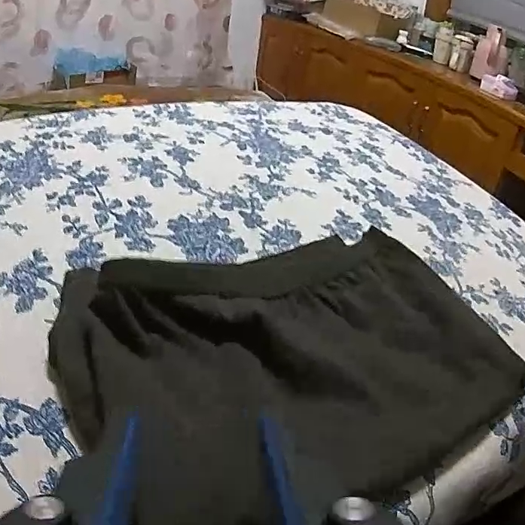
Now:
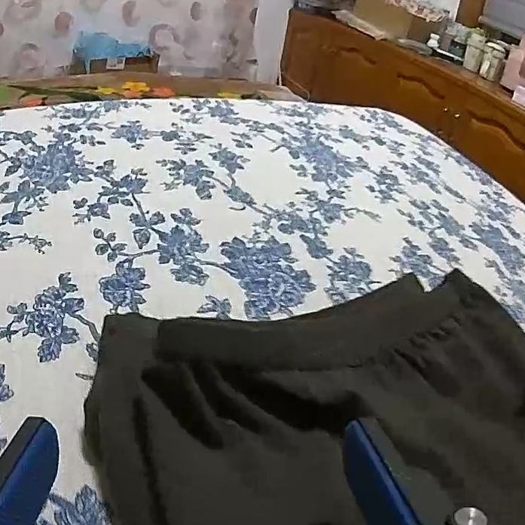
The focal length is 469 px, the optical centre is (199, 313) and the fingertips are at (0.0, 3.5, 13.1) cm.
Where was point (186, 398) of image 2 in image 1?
[119, 317]
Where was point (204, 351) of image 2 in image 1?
[131, 280]
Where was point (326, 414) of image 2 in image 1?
[235, 330]
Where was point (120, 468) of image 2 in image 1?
[72, 379]
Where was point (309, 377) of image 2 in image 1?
[221, 302]
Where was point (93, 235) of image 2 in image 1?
[61, 219]
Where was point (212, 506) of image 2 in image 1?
[142, 404]
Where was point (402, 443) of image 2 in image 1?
[313, 368]
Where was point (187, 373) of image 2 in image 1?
[119, 297]
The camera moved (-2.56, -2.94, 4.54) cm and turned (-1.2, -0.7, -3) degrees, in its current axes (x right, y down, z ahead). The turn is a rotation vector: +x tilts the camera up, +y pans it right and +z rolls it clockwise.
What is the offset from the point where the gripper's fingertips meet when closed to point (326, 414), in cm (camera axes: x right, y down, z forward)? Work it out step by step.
Same point in image 1: (235, 330)
Lens distortion: small
Without the rotation = (235, 330) rotated by (1.2, 0.7, 3) degrees = (240, 322)
Shift in y = 322 - 414 = -92 px
Pixels from centre = 322 - 313 = 9 px
Depth = (focal length * move down - pixels from centre * move ahead) / shift = (469 * (-2.94) - 9 * 4.54) / (-92) = (-1378.86 - 40.86) / (-92) = -1419.72 / (-92) = 15.4 cm
Right of the camera: about 4.4 cm
Down from the camera: about 3.5 cm
Offset = (right, down, depth) - fingertips = (4.4, 3.5, 15.4) - (0.0, 3.5, 13.1) = (4.4, 0.0, 2.3) cm
If I closed now, would that point be between the fingertips? no
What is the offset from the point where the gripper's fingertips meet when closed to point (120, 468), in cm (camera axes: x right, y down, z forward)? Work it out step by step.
Same point in image 1: (72, 379)
Lens distortion: small
Without the rotation = (72, 379) rotated by (1.2, 0.7, 3) degrees = (75, 362)
Shift in y = 362 - 468 = -106 px
Pixels from centre = 362 - 313 = 49 px
Depth = (focal length * move down - pixels from centre * move ahead) / shift = (469 * (-2.94) - 49 * 4.54) / (-106) = (-1378.86 - 222.46) / (-106) = -1601.32 / (-106) = 15.1 cm
Right of the camera: about -2.7 cm
Down from the camera: about 5.2 cm
Offset = (right, down, depth) - fingertips = (-2.7, 5.2, 15.1) - (0.0, 3.5, 13.1) = (-2.7, 1.7, 2.0) cm
If I closed now, would that point be between the fingertips? no
